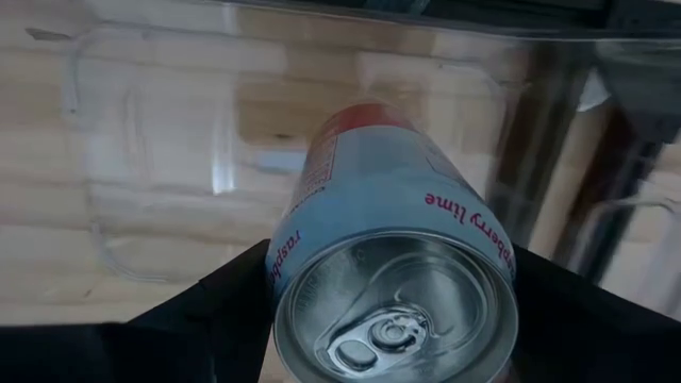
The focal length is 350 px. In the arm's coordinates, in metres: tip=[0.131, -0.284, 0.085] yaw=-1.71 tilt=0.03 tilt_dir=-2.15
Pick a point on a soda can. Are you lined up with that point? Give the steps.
Soda can: at (391, 261)
Spot straight below the gripper: (376, 251)
Gap right in the image ≈ -0.001 m
Gap up in the image ≈ 0.016 m (measured parallel to the ground, though from here the point appears below the landing spot)
Image right, in the arm's axes = (cos(yaw), sin(yaw)) = (cos(-1.71), sin(-1.71)) = (-0.139, -0.990)
Image up, in the arm's axes = (-sin(yaw), cos(yaw)) = (0.990, -0.139)
Move = gap right × image right + gap up × image up = -0.001 × (-0.139, -0.990) + 0.016 × (0.990, -0.139) = (0.016, -0.001) m
Goal = tip + move = (0.131, -0.284) + (0.016, -0.001) = (0.147, -0.285) m
Length of the move = √(0.016² + (-0.001)²) = 0.016 m
Lined up (within 0.02 m)? 0.016 < 0.02, so yes
